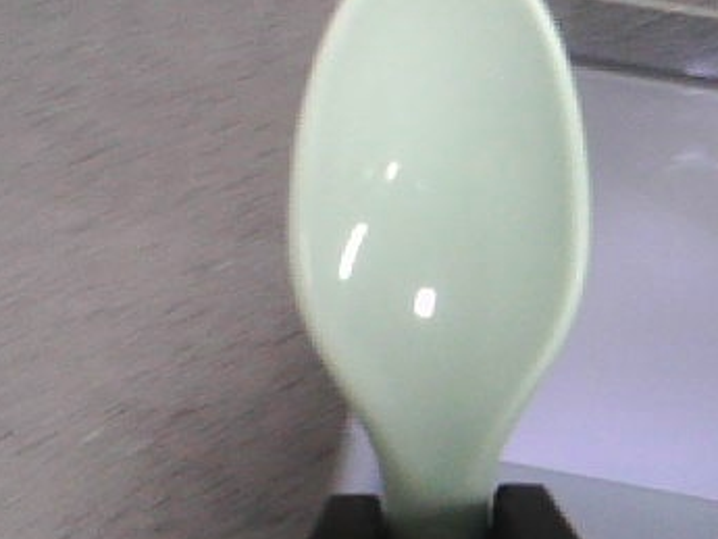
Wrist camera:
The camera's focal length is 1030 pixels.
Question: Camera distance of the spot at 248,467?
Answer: The spot at 248,467 sits 38.6 centimetres from the camera.

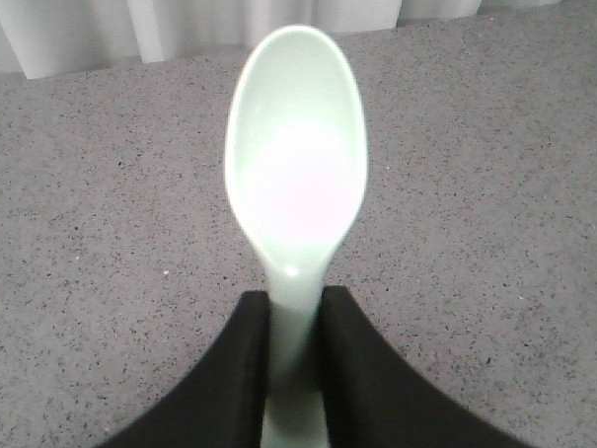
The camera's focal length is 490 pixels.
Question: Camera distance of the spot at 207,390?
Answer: The spot at 207,390 sits 7.7 centimetres from the camera.

